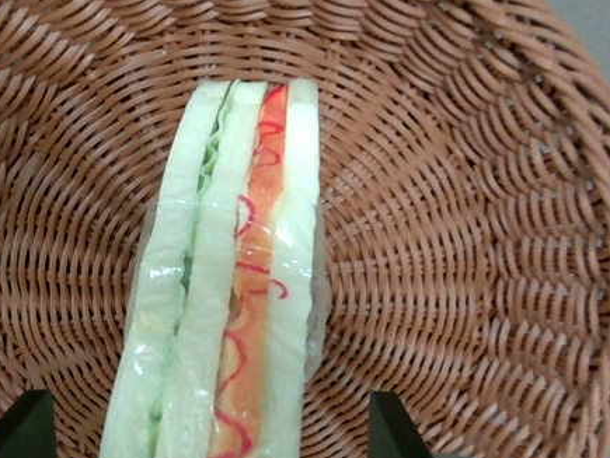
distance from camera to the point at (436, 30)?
196 millimeters.

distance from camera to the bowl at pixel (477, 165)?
232 millimeters.

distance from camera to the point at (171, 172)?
168 millimeters.

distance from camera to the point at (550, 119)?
194 millimeters.

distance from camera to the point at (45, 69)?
204 millimeters.

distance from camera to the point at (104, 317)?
233 millimeters.

